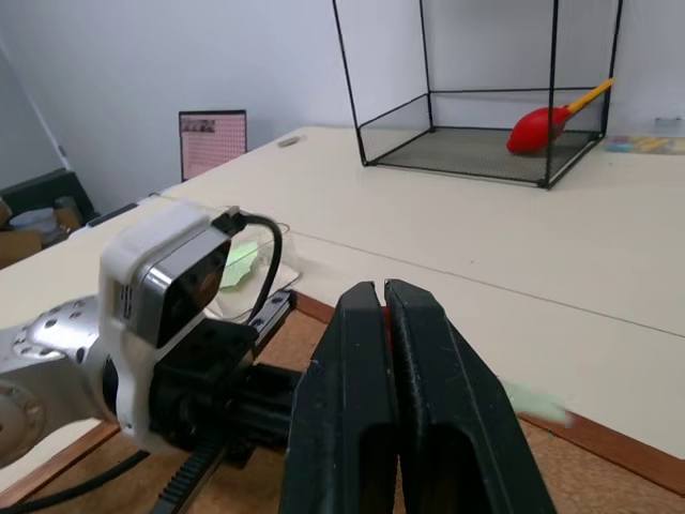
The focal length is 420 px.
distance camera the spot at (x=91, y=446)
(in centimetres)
27.6
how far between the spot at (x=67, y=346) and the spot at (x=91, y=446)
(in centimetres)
11.3
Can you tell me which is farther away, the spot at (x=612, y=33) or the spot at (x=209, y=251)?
spot at (x=612, y=33)
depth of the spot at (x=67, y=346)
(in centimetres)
20.4
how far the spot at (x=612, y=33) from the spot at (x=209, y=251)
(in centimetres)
58.8
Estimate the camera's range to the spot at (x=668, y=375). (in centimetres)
25.2
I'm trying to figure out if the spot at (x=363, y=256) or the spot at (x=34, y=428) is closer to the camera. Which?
spot at (x=34, y=428)
